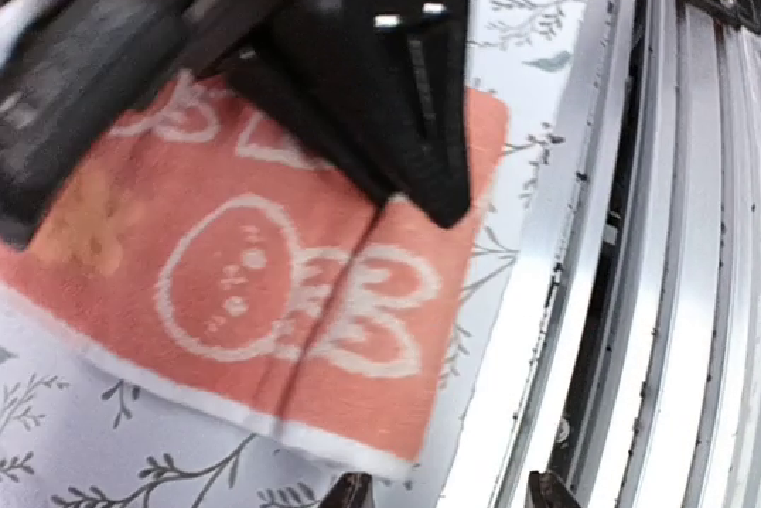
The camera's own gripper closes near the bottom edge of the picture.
The depth of the towel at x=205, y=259 is 13.4 cm.
To point right at the towel, I need to shift 7.4 cm to the left and 2.7 cm up.
